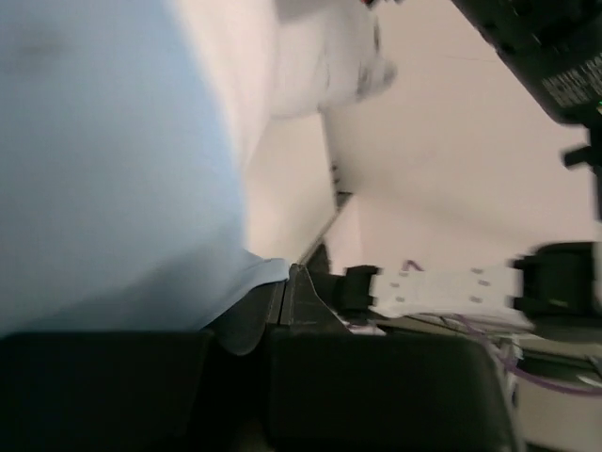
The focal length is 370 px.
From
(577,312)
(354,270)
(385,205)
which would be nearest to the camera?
(577,312)

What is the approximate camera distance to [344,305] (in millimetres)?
560

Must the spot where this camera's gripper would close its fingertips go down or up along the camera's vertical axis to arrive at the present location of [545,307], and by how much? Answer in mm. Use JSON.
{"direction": "down", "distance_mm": 64}

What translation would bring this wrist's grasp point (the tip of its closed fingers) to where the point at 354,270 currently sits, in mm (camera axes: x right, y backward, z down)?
(89, -431, 48)

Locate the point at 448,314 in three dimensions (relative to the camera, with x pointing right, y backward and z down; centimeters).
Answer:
(19.1, -47.8, 11.0)

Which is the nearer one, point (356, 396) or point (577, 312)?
point (356, 396)

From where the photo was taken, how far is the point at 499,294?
0.42m

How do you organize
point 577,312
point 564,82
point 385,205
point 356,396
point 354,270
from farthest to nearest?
1. point 385,205
2. point 354,270
3. point 577,312
4. point 564,82
5. point 356,396

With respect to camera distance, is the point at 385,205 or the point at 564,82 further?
the point at 385,205

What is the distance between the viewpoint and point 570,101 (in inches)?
6.37

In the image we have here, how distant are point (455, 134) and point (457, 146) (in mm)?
24

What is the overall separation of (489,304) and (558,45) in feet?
1.11

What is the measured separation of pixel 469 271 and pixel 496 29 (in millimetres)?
350

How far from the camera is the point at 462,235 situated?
30.71 inches

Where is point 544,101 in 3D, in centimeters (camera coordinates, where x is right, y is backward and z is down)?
(11.3, -16.9, -5.9)

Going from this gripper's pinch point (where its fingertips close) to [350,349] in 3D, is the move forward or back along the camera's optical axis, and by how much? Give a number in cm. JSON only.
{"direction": "back", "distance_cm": 11.6}

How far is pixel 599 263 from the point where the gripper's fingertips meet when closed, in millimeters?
366

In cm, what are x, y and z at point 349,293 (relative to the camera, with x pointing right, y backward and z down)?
(7.4, -56.4, 9.7)

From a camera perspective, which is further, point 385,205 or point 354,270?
point 385,205

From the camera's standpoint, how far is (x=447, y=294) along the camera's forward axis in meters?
0.46

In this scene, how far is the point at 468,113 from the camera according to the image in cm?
65.8

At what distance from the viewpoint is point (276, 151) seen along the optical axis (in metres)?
0.54

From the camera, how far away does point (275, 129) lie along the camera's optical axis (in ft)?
1.77

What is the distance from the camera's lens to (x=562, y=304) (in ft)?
1.21

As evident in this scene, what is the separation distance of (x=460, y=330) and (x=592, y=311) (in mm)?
513

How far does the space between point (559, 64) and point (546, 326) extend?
0.32m

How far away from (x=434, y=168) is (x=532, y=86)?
59.3 centimetres
